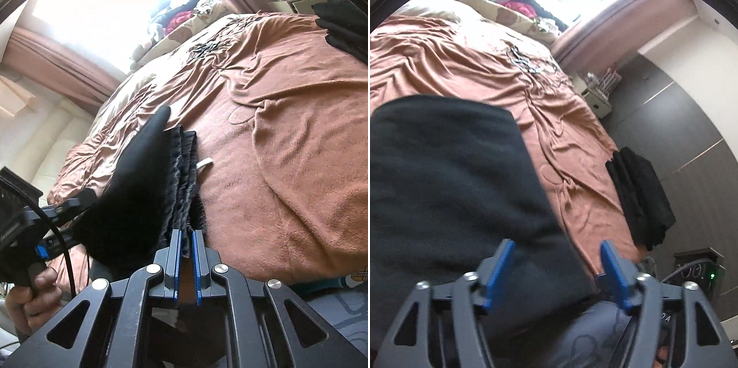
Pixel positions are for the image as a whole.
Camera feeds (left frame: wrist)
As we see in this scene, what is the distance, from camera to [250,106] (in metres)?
0.246

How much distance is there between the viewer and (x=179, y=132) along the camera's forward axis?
278 mm

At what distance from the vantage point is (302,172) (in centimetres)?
15.5

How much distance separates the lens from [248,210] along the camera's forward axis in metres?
0.182

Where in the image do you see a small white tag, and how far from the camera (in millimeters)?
[204, 163], 256 millimeters

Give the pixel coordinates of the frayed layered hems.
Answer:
(184, 169)

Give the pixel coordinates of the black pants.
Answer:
(137, 191)

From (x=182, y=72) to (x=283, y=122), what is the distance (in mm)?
453

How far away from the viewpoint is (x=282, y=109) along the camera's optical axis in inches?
7.98

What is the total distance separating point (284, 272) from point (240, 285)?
98 mm

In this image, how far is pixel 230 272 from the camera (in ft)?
0.228

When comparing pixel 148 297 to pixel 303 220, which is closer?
pixel 148 297

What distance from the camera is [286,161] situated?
0.564 ft

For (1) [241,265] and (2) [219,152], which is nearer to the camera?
(1) [241,265]

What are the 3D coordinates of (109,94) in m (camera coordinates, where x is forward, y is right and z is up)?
(1.456, -0.721, 0.869)

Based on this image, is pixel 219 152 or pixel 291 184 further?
pixel 219 152

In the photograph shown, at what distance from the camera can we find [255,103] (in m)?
0.238

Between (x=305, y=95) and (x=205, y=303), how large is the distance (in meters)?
0.269

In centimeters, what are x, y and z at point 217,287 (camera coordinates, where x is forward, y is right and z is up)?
(6.5, 1.4, -4.4)

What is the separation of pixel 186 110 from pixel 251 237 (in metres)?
0.305
